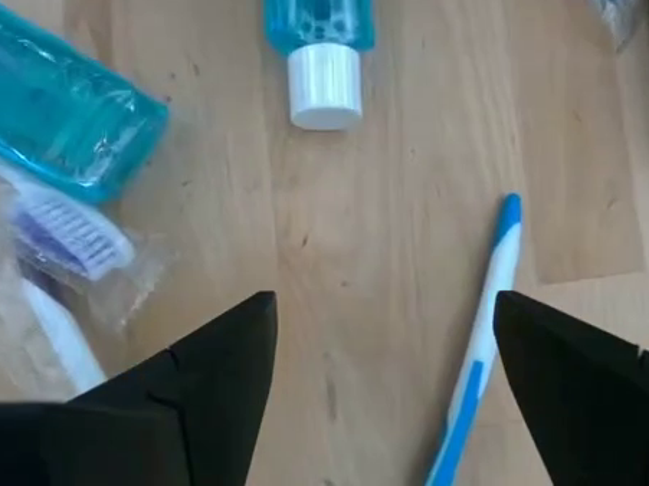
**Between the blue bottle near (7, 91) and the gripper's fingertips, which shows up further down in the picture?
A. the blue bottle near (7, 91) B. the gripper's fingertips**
B

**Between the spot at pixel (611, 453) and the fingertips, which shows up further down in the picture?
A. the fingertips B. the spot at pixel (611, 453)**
B

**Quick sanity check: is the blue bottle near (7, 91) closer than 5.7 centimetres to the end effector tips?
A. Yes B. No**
B

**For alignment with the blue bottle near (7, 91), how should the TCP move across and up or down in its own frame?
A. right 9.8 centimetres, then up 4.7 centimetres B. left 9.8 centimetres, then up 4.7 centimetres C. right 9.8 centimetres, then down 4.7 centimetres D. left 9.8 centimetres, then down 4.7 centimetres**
B

